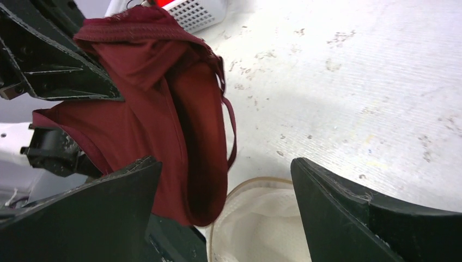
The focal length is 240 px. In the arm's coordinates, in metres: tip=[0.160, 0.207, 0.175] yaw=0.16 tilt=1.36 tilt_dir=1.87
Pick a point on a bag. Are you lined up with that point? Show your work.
Bag: pixel (162, 65)
Going straight down, the gripper lands at: (303, 199)
Error right in the image ≈ -0.012 m
Error up in the image ≈ 0.044 m
Image right, in the arm's axes = (cos(yaw), sin(yaw)) = (cos(0.16), sin(0.16)) = (0.987, 0.159)
Image up, in the arm's axes = (-sin(yaw), cos(yaw)) = (-0.159, 0.987)
Move = error right × image right + error up × image up = -0.012 × (0.987, 0.159) + 0.044 × (-0.159, 0.987) = (-0.019, 0.042) m
Target = tip + move = (0.160, 0.207) + (-0.019, 0.042) = (0.141, 0.249) m
Distance to move = √((-0.019)² + 0.042²) = 0.046 m
Lined up (within 0.02 m)? 0.046 ≥ 0.02, so no
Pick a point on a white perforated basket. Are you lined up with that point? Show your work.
White perforated basket: pixel (198, 13)
Going straight down, the gripper lands at: (303, 199)
Error right in the image ≈ -0.148 m
Error up in the image ≈ 0.366 m
Image right, in the arm's axes = (cos(yaw), sin(yaw)) = (cos(0.16), sin(0.16)) = (0.987, 0.159)
Image up, in the arm's axes = (-sin(yaw), cos(yaw)) = (-0.159, 0.987)
Move = error right × image right + error up × image up = -0.148 × (0.987, 0.159) + 0.366 × (-0.159, 0.987) = (-0.204, 0.338) m
Target = tip + move = (0.160, 0.207) + (-0.204, 0.338) = (-0.044, 0.545) m
Distance to move = √((-0.204)² + 0.338²) = 0.395 m
Lined up (within 0.02 m)? 0.395 ≥ 0.02, so no
